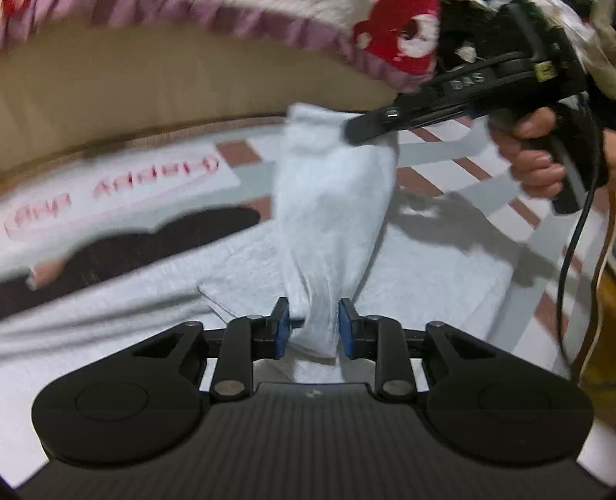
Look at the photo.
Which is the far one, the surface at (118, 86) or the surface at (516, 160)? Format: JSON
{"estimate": "surface at (118, 86)"}
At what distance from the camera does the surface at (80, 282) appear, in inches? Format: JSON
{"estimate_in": 7.0}
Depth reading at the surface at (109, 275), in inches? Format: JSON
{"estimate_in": 7.5}
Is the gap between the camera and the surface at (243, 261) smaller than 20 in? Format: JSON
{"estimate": true}
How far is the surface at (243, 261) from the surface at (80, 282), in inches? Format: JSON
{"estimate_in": 5.6}
